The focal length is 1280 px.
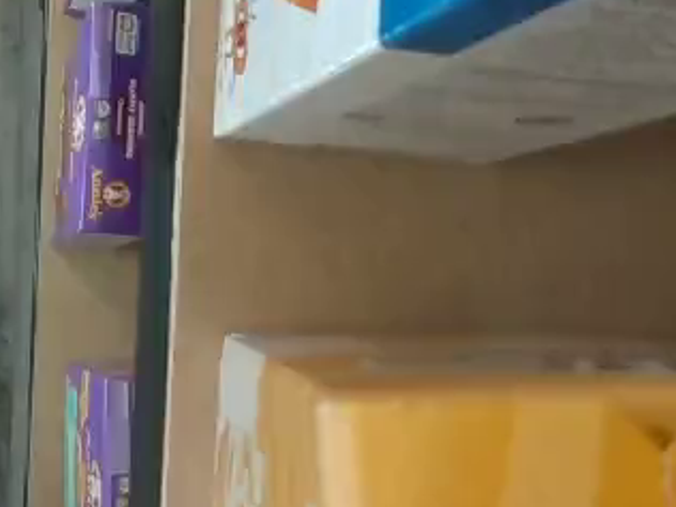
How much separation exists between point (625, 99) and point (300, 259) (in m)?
0.12

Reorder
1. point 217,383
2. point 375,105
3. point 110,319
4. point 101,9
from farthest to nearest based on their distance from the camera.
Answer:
1. point 110,319
2. point 101,9
3. point 217,383
4. point 375,105

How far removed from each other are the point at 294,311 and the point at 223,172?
39mm

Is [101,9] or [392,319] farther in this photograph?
[101,9]

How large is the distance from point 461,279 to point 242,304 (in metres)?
0.06

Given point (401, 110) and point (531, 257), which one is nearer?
point (401, 110)

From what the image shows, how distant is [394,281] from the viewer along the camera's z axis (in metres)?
0.33

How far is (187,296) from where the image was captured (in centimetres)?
31.8

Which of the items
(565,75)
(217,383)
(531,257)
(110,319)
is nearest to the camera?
(565,75)

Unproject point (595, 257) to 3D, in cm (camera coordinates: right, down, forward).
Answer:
(6.9, 0.1, 34.8)

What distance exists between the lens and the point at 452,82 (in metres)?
0.22

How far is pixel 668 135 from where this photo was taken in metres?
0.35

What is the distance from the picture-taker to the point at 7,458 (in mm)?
1018

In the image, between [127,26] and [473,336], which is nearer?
[473,336]

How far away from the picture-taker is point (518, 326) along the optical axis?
342mm

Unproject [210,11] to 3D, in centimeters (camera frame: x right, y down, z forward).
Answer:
(-3.2, -6.0, 32.2)

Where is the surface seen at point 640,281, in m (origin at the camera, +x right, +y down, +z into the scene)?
(0.081, 0.008, 0.352)

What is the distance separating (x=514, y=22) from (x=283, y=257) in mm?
160

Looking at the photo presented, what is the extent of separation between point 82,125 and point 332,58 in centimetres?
59.3

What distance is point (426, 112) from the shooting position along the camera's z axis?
25.4 centimetres

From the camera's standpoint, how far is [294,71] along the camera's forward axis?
24.4 cm

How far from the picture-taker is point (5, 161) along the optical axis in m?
1.02

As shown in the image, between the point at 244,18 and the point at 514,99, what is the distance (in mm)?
81
